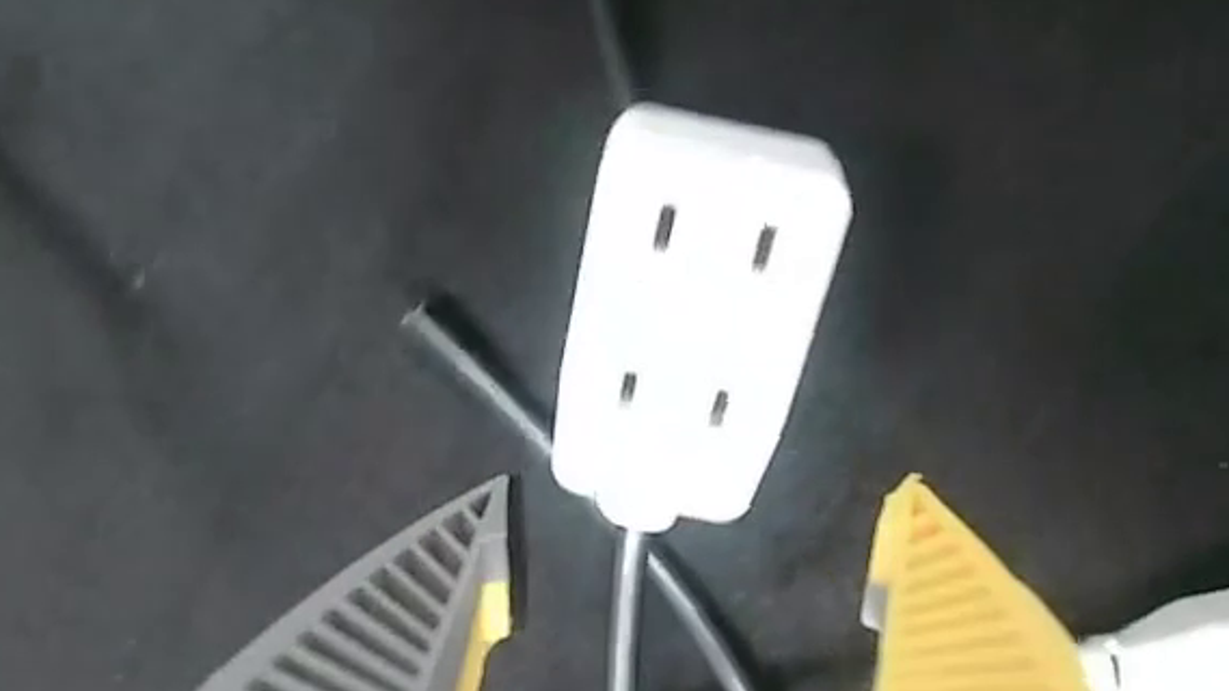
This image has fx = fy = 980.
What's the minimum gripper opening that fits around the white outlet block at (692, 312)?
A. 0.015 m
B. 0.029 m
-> B.
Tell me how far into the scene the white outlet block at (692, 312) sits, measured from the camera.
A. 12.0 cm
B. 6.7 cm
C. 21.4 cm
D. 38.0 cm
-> A.
